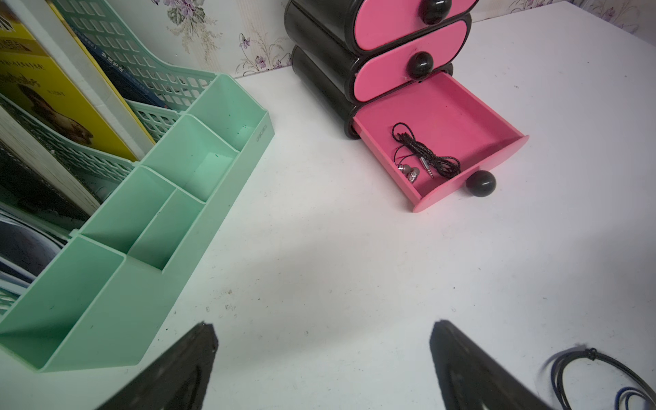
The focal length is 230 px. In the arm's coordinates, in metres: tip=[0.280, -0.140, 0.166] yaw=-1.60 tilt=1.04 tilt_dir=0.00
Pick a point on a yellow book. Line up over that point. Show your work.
Yellow book: at (60, 96)
Going straight down, the gripper lands at: (332, 348)
Gap right in the picture ≈ -0.300 m
Gap up in the picture ≈ 0.227 m
Picture right, in the arm's axes = (cos(yaw), sin(yaw)) = (cos(-1.60), sin(-1.60)) = (-0.029, -1.000)
Picture up, in the arm's axes = (-sin(yaw), cos(yaw)) = (1.000, -0.029)
Move = gap right × picture right + gap up × picture up = -0.300 × (-0.029, -1.000) + 0.227 × (1.000, -0.029) = (0.236, 0.293) m
Goal = tip + move = (0.280, -0.140) + (0.236, 0.293) = (0.516, 0.153) m
Length of the move = √(0.236² + 0.293²) = 0.376 m
Lined up already (within 0.02 m)? 0.376 ≥ 0.02, so no
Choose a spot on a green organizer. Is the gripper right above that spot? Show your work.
Green organizer: at (85, 319)
Going straight down, the gripper lands at: (332, 348)
Gap right in the picture ≈ -0.183 m
Gap up in the picture ≈ 0.016 m
Picture right, in the arm's axes = (cos(yaw), sin(yaw)) = (cos(-1.60), sin(-1.60)) = (-0.029, -1.000)
Picture up, in the arm's axes = (-sin(yaw), cos(yaw)) = (1.000, -0.029)
Move = gap right × picture right + gap up × picture up = -0.183 × (-0.029, -1.000) + 0.016 × (1.000, -0.029) = (0.021, 0.183) m
Goal = tip + move = (0.280, -0.140) + (0.021, 0.183) = (0.301, 0.043) m
Length of the move = √(0.021² + 0.183²) = 0.184 m
Lined up (within 0.02 m)? 0.184 ≥ 0.02, so no
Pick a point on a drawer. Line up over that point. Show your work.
Drawer: at (370, 26)
Going straight down, the gripper lands at: (332, 348)
Gap right in the picture ≈ 0.048 m
Gap up in the picture ≈ 0.252 m
Picture right, in the arm's axes = (cos(yaw), sin(yaw)) = (cos(-1.60), sin(-1.60)) = (-0.029, -1.000)
Picture up, in the arm's axes = (-sin(yaw), cos(yaw)) = (1.000, -0.029)
Move = gap right × picture right + gap up × picture up = 0.048 × (-0.029, -1.000) + 0.252 × (1.000, -0.029) = (0.251, -0.055) m
Goal = tip + move = (0.280, -0.140) + (0.251, -0.055) = (0.531, -0.195) m
Length of the move = √(0.251² + (-0.055)²) = 0.257 m
Lined up already (within 0.02 m)? 0.257 ≥ 0.02, so no
